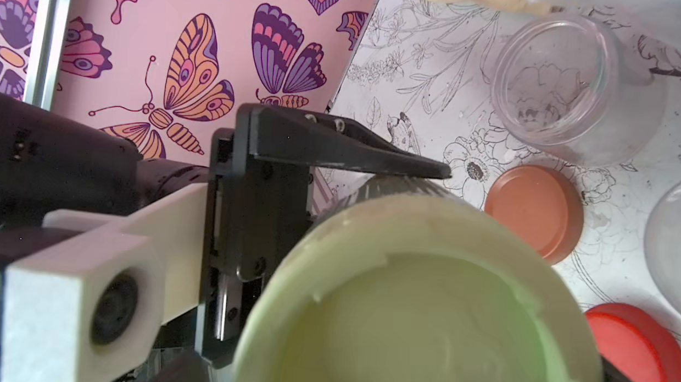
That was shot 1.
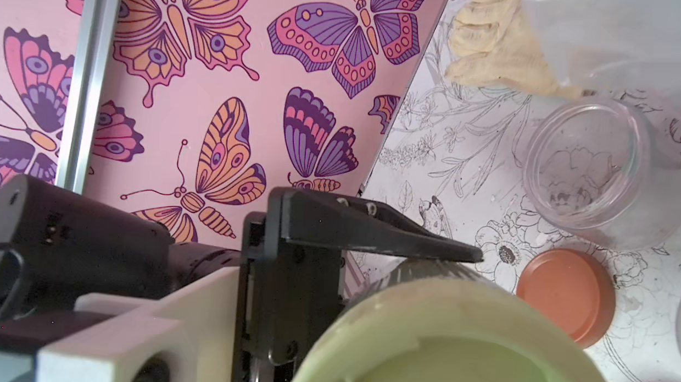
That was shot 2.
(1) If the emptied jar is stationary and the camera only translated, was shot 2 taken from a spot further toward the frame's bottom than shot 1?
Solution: No.
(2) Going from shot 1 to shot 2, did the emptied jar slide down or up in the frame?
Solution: Down.
